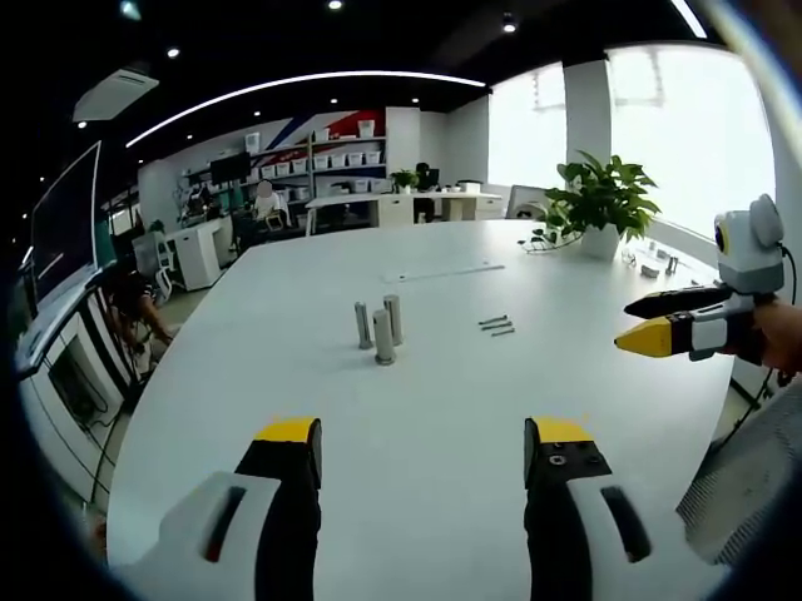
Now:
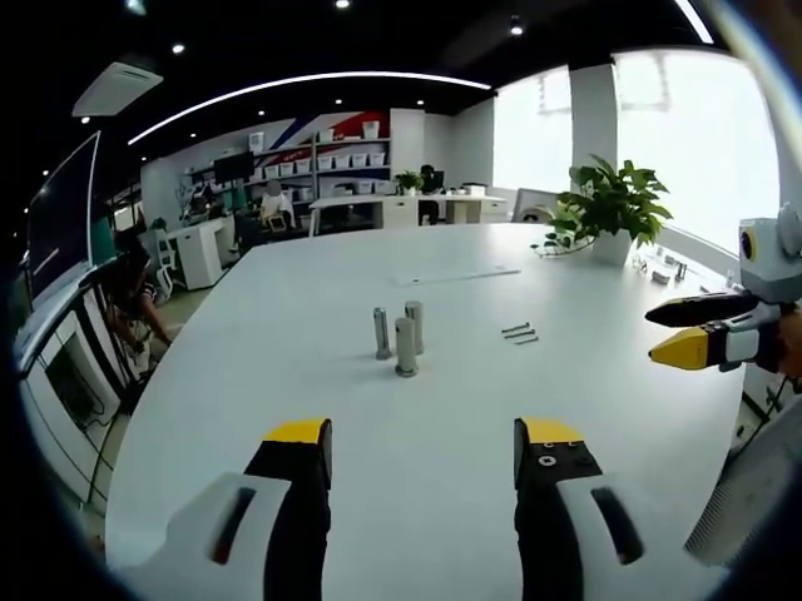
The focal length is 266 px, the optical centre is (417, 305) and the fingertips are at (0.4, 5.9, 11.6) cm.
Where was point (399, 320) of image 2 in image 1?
[376, 312]
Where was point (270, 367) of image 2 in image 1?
[263, 361]
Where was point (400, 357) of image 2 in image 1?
[379, 347]
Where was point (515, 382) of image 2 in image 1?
[491, 371]
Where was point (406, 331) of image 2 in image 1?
[383, 322]
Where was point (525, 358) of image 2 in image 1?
[504, 349]
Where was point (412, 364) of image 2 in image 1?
[390, 354]
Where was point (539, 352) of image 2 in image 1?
[517, 343]
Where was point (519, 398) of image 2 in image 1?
[498, 389]
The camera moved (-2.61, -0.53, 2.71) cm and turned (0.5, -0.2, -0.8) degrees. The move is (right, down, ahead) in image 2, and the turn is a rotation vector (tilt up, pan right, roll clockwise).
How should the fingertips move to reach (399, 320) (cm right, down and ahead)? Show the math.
In image 1: (376, 312)
Lens distortion: small
With the camera's turn undone = (376, 312) rotated by (-0.5, 0.2, 0.8) degrees = (377, 314)
Shift in x = 377 - 399 = -22 px
Pixels from centre = 377 - 417 = -40 px
Depth = (focal length * move right - pixels from centre * move ahead) / shift = (266 * (-2.61) - (-40) * 2.71) / (-22) = (-694.26 - (-108.4)) / (-22) = -585.86 / (-22) = 26.6 cm
Right of the camera = (x - centre x) * depth / focal length = (399 - 417) * 26.6 / 266 = -1.8 cm
Down from the camera = (y - centre y) * depth / focal length = (320 - 305) * 26.6 / 266 = 1.5 cm
Offset = (right, down, depth) - fingertips = (-1.8, 1.5, 26.6) - (0.4, 5.9, 11.6) = (-2.2, -4.4, 15.0) cm
Would the fingertips close on that exact spot? no
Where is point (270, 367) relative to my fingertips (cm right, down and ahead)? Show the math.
In image 1: (263, 361)
Lens distortion: too large to triangulate
Depth ≈ 29.0 cm
Right of the camera ≈ -18.5 cm
Down from the camera ≈ 7.8 cm
Offset = (right, down, depth) - fingertips = (-18.5, 7.8, 29.0) - (0.4, 5.9, 11.6) = (-18.9, 1.9, 17.4) cm
Would the fingertips close on that exact spot? no
